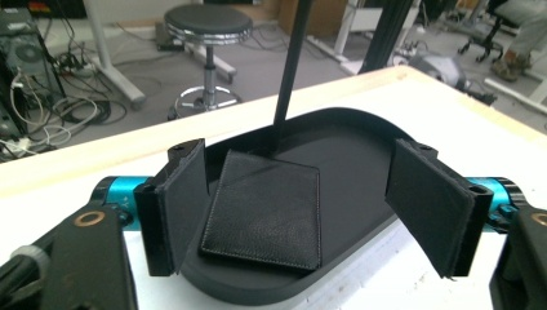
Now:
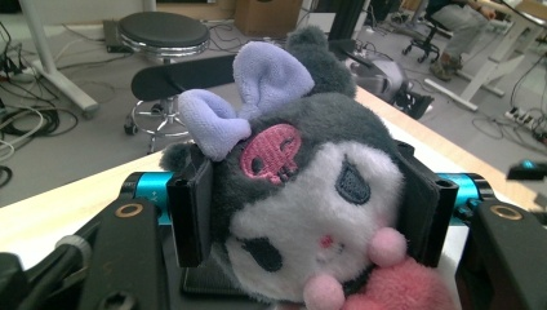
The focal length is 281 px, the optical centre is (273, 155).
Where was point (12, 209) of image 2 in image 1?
[40, 157]
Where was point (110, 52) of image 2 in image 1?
[159, 50]
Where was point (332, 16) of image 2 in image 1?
[379, 12]
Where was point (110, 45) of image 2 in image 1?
[160, 44]
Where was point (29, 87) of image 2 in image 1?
[88, 80]
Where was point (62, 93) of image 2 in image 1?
[115, 86]
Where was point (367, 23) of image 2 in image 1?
[418, 22]
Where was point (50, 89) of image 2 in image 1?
[105, 83]
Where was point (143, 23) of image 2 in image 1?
[189, 13]
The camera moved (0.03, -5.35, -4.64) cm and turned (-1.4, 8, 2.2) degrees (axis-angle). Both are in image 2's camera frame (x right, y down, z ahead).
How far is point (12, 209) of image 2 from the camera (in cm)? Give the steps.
Match in image 1: (40, 157)
Lens distortion: small
Corrected for the turn = (40, 157) rotated by (1.4, -8, -2.2) degrees = (-35, 161)
Shift in y = 161 - 209 = -48 px
Pixels from centre = 161 - 155 = 6 px
Depth = (focal length * move down - pixels from centre * move ahead) / shift = (281 * (-5.35) - 6 * (-4.64)) / (-48) = (-1503.35 - (-27.84)) / (-48) = -1475.51 / (-48) = 30.7 cm
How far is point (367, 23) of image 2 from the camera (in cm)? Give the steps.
Match in image 1: (418, 22)
Lens distortion: small
Corrected for the turn = (418, 22) rotated by (1.4, -8, -2.2) degrees = (368, 17)
Shift in y = 17 - 23 = -6 px, too small to triangulate
Estimated depth: about 356.1 cm
